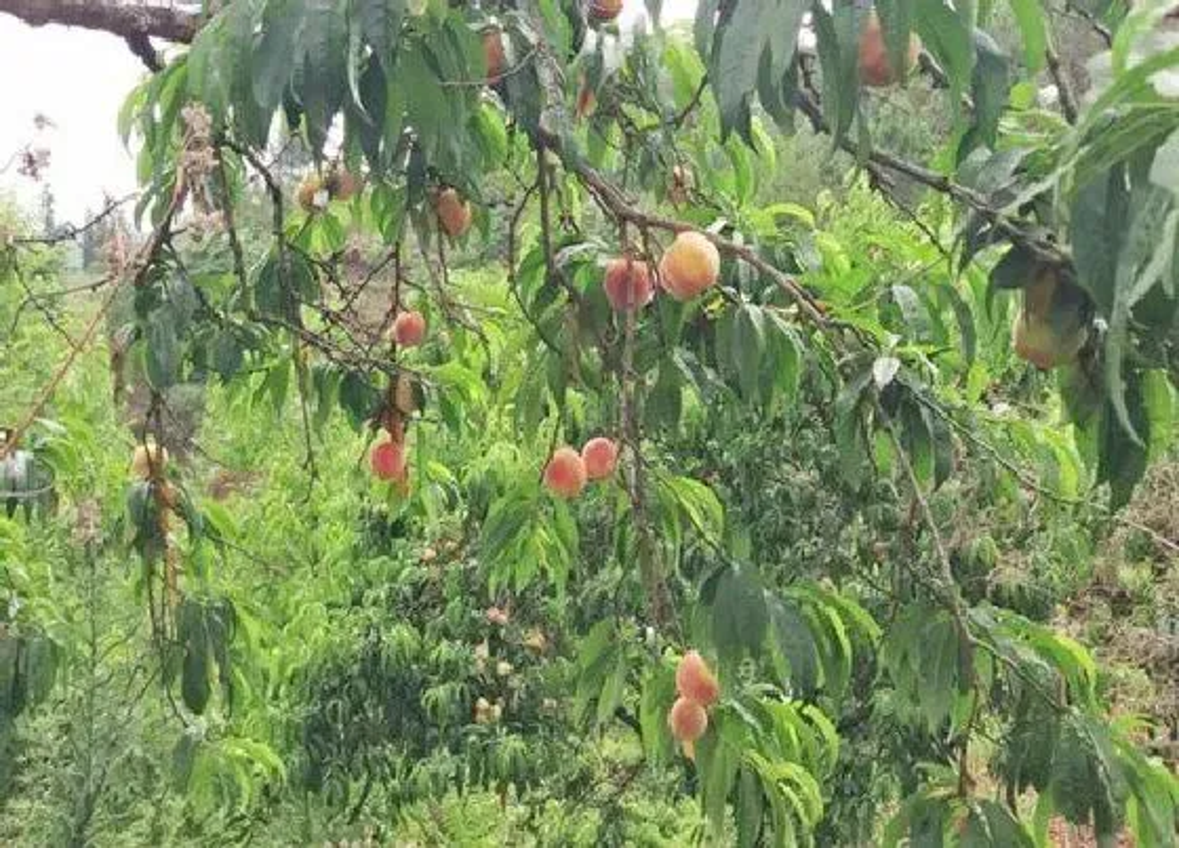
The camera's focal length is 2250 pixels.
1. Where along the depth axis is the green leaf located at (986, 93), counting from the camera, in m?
Roughly 1.916 m.
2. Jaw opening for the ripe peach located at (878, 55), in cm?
I'd put it at 6.5 cm.
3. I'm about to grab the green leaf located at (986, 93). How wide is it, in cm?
I'd say 3.1 cm.
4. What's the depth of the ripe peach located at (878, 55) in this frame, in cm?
Maybe 194.8 cm.
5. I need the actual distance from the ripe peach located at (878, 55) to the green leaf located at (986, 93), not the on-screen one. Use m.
Around 0.100 m.
